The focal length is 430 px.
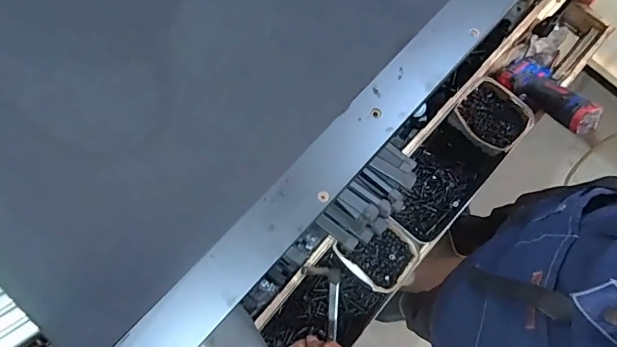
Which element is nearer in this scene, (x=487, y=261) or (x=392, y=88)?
(x=392, y=88)

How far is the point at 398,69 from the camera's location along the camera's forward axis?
48.0 cm

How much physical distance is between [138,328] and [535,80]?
77.6 centimetres

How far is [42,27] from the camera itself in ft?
1.719

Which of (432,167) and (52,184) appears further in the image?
(432,167)

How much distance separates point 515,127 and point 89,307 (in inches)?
28.22

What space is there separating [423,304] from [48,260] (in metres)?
1.013

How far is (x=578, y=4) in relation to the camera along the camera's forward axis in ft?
2.898

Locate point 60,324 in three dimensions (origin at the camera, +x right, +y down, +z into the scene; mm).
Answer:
(-256, 156, 448)

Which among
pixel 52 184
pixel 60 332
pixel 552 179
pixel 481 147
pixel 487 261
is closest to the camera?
pixel 60 332

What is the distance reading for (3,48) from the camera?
51.1 cm

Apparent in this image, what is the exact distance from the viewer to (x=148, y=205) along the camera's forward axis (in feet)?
1.812

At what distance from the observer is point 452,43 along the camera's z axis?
49.0cm

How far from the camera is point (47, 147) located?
518mm

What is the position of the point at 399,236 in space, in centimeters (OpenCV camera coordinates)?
(15.5, 10.7, 73.4)

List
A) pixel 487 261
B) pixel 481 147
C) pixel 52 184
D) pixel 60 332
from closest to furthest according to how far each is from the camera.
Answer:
pixel 60 332, pixel 52 184, pixel 487 261, pixel 481 147

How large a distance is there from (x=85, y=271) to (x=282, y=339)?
356mm

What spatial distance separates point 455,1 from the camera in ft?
1.614

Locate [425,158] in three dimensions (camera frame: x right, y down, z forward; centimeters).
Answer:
(21.3, -2.7, 78.6)

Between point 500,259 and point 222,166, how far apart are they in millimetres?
390

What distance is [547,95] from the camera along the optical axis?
0.785m

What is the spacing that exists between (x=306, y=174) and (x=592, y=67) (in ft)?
4.307

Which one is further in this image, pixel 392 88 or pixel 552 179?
pixel 552 179
